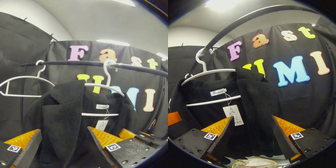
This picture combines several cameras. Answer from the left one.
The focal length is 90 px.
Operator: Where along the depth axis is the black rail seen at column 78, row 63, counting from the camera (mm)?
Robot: 284 millimetres
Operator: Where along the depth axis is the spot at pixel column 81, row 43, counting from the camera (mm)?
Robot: 1123 millimetres
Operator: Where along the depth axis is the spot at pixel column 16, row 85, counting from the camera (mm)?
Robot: 708 millimetres
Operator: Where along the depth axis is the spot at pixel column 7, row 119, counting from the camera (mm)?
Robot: 571 millimetres
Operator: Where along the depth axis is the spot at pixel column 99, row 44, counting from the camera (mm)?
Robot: 1082 millimetres
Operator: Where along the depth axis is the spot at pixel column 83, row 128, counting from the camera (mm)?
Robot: 252 millimetres
